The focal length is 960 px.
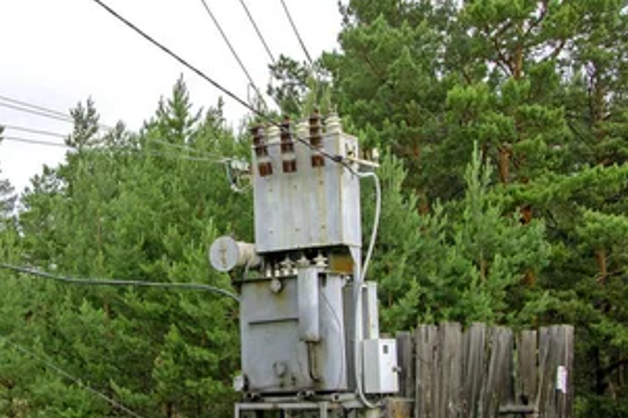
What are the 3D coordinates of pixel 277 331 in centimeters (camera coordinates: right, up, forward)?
(-30, -100, 779)

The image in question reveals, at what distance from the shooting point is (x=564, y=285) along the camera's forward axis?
22186 millimetres

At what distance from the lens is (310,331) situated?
7.53 m

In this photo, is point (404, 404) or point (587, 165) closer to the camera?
point (404, 404)

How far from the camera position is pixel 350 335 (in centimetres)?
774

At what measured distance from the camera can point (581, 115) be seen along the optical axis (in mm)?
23757

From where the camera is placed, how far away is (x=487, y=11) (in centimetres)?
2067

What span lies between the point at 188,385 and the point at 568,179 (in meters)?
8.74

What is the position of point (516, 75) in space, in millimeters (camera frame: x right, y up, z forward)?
(4504, 2961, 22206)

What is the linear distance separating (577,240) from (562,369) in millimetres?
13543

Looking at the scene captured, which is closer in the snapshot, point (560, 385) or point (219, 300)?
point (560, 385)

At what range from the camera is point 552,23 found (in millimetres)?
20491

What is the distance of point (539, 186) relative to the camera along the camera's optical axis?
20.0m

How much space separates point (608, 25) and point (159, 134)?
10460 mm

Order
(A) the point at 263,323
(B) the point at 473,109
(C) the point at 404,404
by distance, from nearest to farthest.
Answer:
(C) the point at 404,404
(A) the point at 263,323
(B) the point at 473,109

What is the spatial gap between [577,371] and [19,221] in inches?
731

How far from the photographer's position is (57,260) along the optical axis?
2158 centimetres

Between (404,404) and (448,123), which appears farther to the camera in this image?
(448,123)

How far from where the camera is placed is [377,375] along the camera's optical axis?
759 centimetres

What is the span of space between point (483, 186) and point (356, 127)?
3764mm

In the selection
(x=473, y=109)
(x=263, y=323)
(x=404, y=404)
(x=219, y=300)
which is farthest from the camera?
(x=473, y=109)

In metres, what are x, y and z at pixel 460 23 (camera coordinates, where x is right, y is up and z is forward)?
(3.32, 4.22, 22.63)

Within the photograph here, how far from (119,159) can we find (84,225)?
345 centimetres
